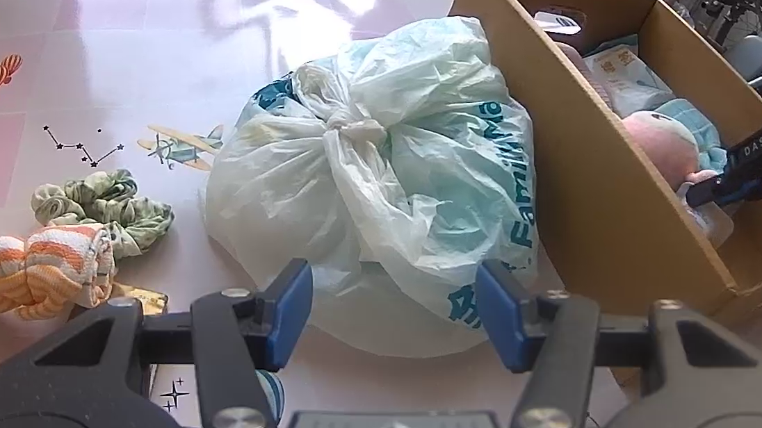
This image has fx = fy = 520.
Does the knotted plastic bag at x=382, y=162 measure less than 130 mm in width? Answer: No.
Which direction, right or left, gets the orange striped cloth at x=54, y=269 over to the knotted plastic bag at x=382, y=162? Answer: Right.
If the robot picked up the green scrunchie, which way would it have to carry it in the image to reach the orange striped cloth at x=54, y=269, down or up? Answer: Down.
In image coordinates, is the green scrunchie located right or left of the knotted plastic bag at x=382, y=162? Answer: Left.
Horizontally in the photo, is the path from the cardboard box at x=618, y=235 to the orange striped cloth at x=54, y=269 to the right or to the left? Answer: Left.
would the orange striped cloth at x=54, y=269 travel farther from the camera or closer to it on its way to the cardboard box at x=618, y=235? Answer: Farther.
